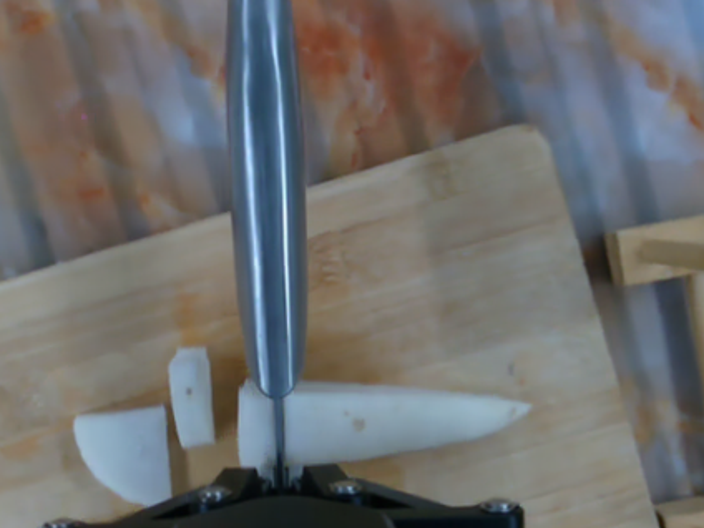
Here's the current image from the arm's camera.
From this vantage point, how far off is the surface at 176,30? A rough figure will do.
31cm

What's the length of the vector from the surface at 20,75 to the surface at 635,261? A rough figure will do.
25cm

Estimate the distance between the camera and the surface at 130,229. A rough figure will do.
31cm

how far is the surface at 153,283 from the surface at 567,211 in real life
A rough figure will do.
16cm

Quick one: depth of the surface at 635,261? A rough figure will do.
31cm

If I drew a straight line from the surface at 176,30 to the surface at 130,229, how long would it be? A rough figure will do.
8cm

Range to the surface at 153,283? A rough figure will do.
29cm

